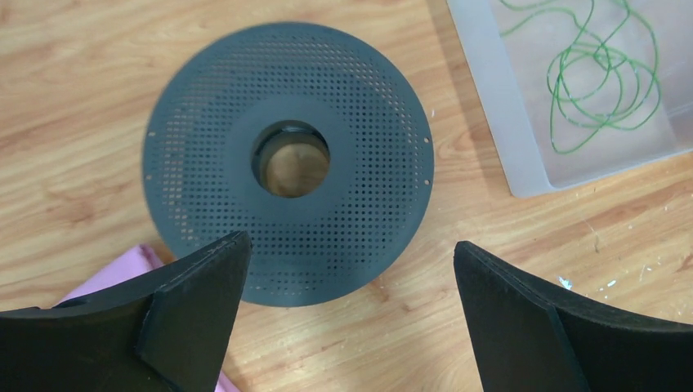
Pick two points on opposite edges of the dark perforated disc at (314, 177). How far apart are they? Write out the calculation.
Actual span ≈ 19.6 cm
Edges: (170, 82), (409, 240)
Apparent span = √((409 - 170)² + (240 - 82)²) = 287 px
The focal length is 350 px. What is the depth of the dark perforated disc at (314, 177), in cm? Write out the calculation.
Distance = focal length × actual span / apparent span = 350 × 19.6 / 287 = 23.9 cm
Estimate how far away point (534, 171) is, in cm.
27.0
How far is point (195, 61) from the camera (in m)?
0.243
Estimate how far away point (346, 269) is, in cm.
23.4
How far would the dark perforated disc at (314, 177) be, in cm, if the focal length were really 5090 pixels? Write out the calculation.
Distance = focal length × actual span / apparent span = 5090 × 19.6 / 287 = 347.6 cm
